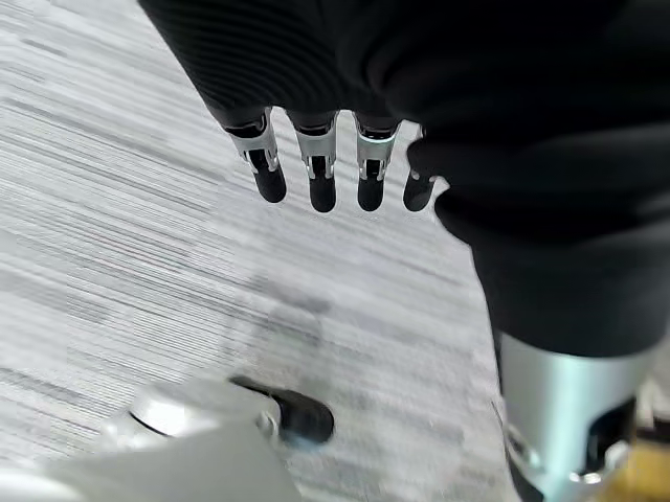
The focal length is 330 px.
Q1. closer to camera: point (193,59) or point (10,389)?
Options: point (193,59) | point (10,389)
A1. point (193,59)

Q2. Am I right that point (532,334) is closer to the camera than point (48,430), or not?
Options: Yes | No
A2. Yes

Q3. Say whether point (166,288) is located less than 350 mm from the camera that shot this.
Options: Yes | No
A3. No

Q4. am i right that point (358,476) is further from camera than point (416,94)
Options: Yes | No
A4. Yes

